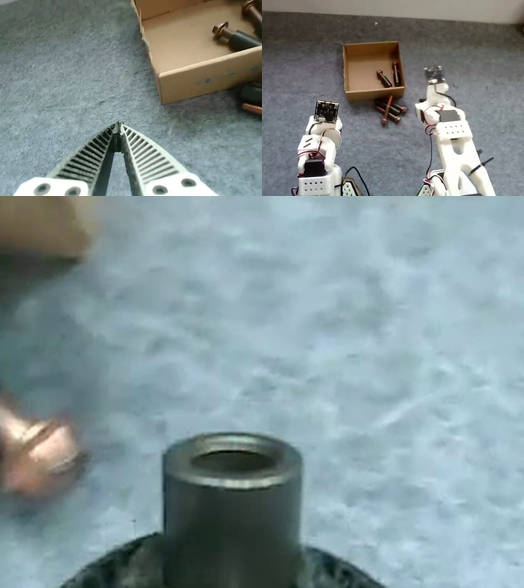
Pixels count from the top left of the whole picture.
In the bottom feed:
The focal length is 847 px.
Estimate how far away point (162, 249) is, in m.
0.184
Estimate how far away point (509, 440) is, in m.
0.181
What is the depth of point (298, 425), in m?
0.181
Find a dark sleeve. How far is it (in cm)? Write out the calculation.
Location: (229, 505)
Edge pixels: (165, 576), (297, 576)
Span in pixels = 297 − 165 = 132 px
Real span ≈ 1.7 cm
Depth = focal length × real span / span in pixels = 847 × 1.7 / 132 = 10.9 cm
